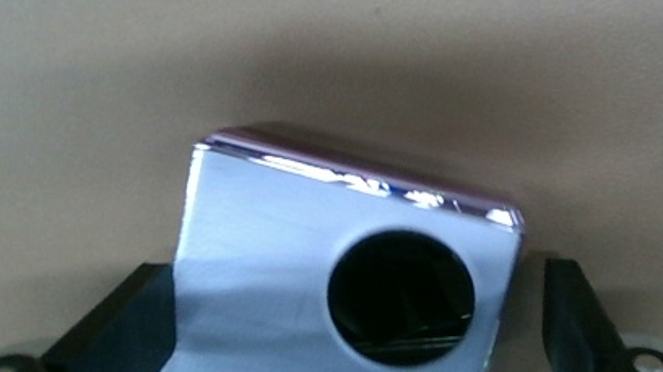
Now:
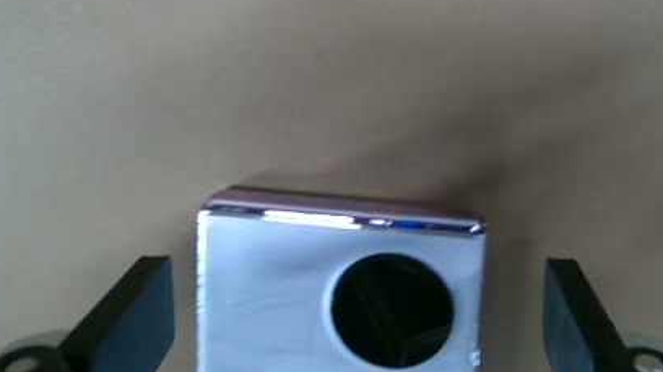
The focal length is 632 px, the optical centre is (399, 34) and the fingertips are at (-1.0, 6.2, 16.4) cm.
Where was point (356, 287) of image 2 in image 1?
[361, 269]
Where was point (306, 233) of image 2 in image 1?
[313, 188]
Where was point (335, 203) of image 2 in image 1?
[350, 161]
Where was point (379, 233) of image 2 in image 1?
[398, 203]
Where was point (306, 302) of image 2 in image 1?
[301, 272]
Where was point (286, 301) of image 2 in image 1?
[279, 266]
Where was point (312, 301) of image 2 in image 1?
[309, 271]
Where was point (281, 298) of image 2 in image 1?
[274, 261]
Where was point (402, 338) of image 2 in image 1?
[398, 337]
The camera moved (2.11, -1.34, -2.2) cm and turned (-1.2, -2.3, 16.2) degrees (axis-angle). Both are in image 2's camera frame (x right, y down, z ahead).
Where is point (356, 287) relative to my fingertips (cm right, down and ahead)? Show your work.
Match in image 1: (361, 269)
Lens distortion: small
Corrected for the turn = (361, 269) rotated by (1.2, 2.3, -16.2) degrees = (451, 252)
Disparity in x = 451 − 356 = 95 px
Pixels from centre = 451 − 399 = 52 px
Depth = (focal length × move right − pixels from centre × move ahead) ÷ disparity = (632 × 2.11 − 52 × (-2.2)) ÷ 95 = (1333.52 − (-114.4)) ÷ 95 = 1447.92 ÷ 95 = 15.2 cm
Right of the camera = (x − centre x) × depth ÷ focal length = (356 − 399) × 15.2 ÷ 632 = -1.0 cm
Down from the camera = (y − centre y) × depth ÷ focal length = (287 − 34) × 15.2 ÷ 632 = 6.1 cm
From the fingertips = (right, down, depth) − fingertips = (-1.0, 6.1, 15.2) − (-1.0, 6.2, 16.4) = (0.0, -0.1, -1.2) cm
Is that point where the fingertips would close? yes
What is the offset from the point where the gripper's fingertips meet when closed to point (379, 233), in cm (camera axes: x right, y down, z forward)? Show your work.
Match in image 1: (398, 203)
Lens distortion: small
Corrected for the turn = (398, 203) rotated by (1.2, 2.3, -16.2) degrees = (468, 179)
Disparity in x = 468 − 379 = 89 px
Pixels from centre = 468 − 399 = 69 px
Depth = (focal length × move right − pixels from centre × move ahead) ÷ disparity = (632 × 2.11 − 69 × (-2.2)) ÷ 89 = (1333.52 − (-151.8)) ÷ 89 = 1485.32 ÷ 89 = 16.7 cm
Right of the camera = (x − centre x) × depth ÷ focal length = (379 − 399) × 16.7 ÷ 632 = -0.5 cm
Down from the camera = (y − centre y) × depth ÷ focal length = (233 − 34) × 16.7 ÷ 632 = 5.3 cm
From the fingertips = (right, down, depth) − fingertips = (-0.5, 5.3, 16.7) − (-1.0, 6.2, 16.4) = (0.5, -0.9, 0.3) cm
Is that point where the fingertips would close? yes
